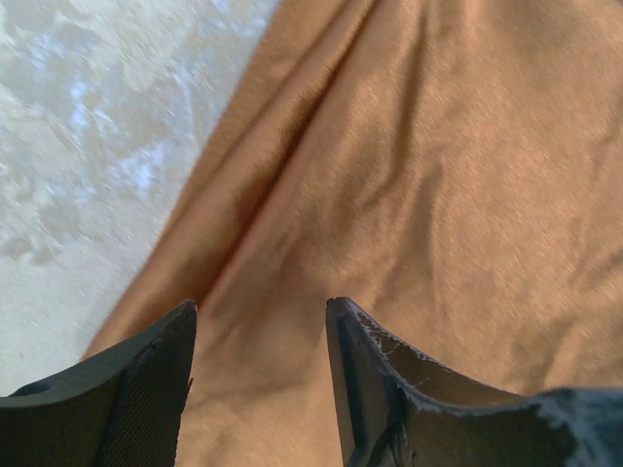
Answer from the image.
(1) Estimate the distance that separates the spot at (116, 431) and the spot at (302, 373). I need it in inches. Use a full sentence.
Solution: The actual distance between the spot at (116, 431) and the spot at (302, 373) is close to 4.2 inches.
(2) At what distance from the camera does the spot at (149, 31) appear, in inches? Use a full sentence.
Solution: The camera is separated from the spot at (149, 31) by 5.9 inches.
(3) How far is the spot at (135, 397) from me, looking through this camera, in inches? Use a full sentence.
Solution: The photo places the spot at (135, 397) at a depth of 3.3 inches.
